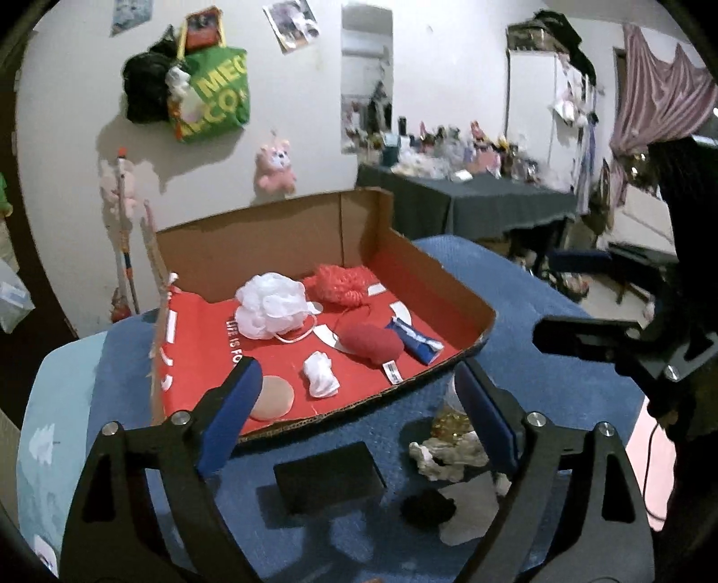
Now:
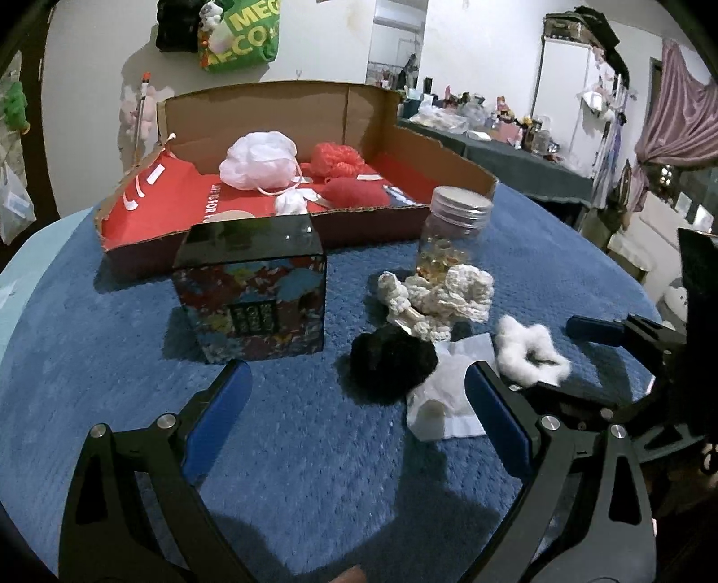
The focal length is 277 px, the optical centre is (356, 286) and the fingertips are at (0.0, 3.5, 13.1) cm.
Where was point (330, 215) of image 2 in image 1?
[364, 403]
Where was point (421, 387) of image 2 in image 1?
[446, 518]
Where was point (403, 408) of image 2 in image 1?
[436, 532]
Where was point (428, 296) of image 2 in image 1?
[447, 455]
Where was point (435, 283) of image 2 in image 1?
[451, 442]
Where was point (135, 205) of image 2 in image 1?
[170, 380]
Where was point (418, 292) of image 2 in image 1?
[438, 451]
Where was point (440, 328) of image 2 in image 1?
[456, 472]
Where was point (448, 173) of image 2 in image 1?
[451, 295]
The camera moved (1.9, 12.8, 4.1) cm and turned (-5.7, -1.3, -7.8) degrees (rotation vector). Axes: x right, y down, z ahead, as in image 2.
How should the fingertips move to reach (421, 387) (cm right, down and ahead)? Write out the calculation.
Match in image 1: (446, 518)
Lens distortion: too large to triangulate
Depth by eye: about 13.1 cm
Right of the camera: about 3.3 cm
Down from the camera: about 5.1 cm
Offset = (right, down, depth) - fingertips = (3.3, 5.1, 13.1) - (0.0, 3.5, 13.1) = (3.3, 1.6, 0.0) cm
Between the fingers? maybe
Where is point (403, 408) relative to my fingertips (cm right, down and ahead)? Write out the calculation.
Match in image 1: (436, 532)
Lens distortion: too large to triangulate
Depth by eye: about 12.9 cm
Right of the camera: about 2.4 cm
Down from the camera: about 6.2 cm
Offset = (right, down, depth) - fingertips = (2.4, 6.2, 12.9) - (0.0, 3.5, 13.1) = (2.4, 2.7, -0.2) cm
Between the fingers? no
